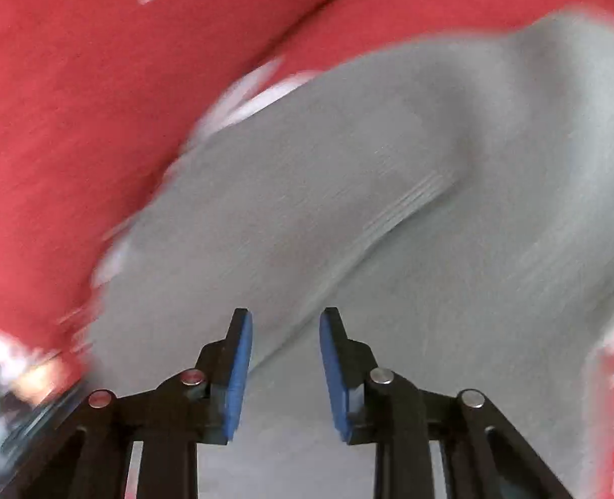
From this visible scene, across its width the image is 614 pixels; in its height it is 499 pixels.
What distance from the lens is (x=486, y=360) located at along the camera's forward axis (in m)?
0.127

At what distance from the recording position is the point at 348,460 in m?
0.151

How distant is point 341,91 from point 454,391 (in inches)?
7.32

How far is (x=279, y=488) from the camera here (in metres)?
0.171

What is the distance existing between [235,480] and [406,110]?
11.35 inches

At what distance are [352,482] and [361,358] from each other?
12.3cm

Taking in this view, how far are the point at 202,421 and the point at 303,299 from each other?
0.391 feet

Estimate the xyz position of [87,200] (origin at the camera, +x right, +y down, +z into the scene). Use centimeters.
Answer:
(-19.1, -4.2, 21.9)

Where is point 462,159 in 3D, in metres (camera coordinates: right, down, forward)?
(0.083, -0.046, 0.144)

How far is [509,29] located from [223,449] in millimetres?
369

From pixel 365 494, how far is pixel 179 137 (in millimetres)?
286

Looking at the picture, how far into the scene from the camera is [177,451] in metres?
0.051

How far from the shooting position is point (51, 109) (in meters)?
0.141

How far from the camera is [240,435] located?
0.632ft

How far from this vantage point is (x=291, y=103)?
19.6 centimetres

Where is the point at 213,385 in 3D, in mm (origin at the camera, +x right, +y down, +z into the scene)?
(-25, 37, 76)

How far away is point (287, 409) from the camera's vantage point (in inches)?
7.00

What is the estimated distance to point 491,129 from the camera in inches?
5.41

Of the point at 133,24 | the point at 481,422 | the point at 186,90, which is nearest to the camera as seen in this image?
the point at 481,422

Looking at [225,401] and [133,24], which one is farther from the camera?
[133,24]

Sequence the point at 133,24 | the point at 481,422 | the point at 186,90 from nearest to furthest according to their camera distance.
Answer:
the point at 481,422, the point at 133,24, the point at 186,90

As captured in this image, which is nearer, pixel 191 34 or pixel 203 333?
pixel 191 34

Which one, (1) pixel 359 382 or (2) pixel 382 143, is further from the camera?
(2) pixel 382 143
